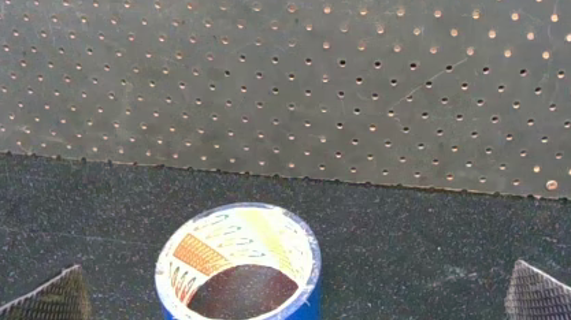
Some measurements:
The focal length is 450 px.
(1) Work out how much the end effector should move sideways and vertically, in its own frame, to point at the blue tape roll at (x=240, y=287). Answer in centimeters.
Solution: It's 4.0 cm to the left and 14.9 cm down in the gripper's frame.
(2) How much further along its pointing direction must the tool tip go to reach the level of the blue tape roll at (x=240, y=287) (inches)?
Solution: 5.2 in from the fingertips.
